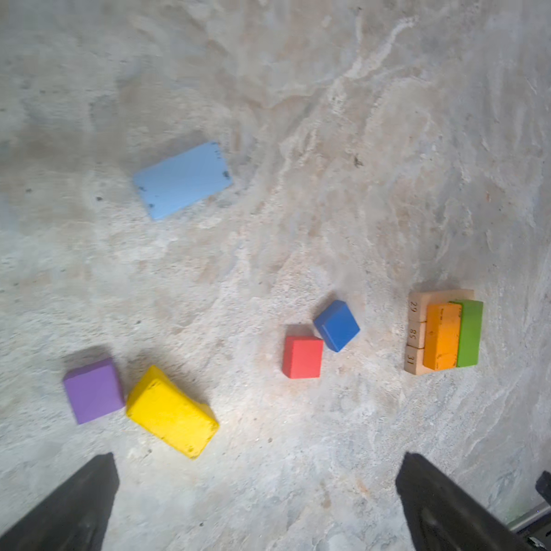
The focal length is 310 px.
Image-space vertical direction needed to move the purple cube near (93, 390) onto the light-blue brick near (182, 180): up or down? up
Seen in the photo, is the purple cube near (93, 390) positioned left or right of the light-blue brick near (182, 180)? left
